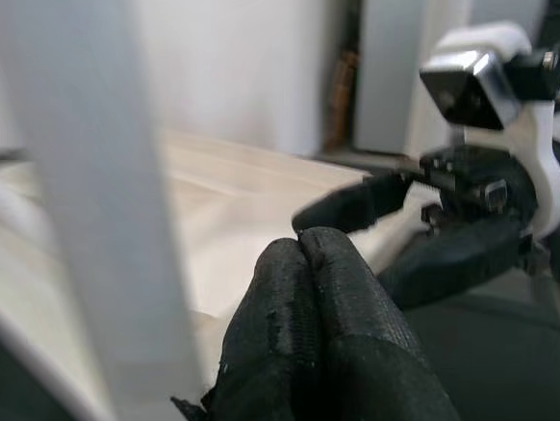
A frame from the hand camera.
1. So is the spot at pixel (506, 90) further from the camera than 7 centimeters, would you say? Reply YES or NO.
YES
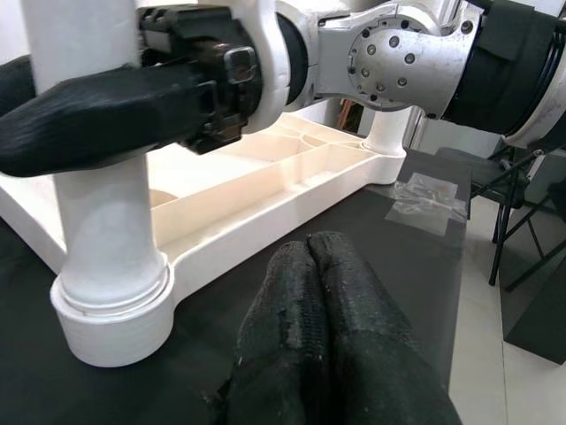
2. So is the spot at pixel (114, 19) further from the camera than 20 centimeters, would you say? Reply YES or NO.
NO
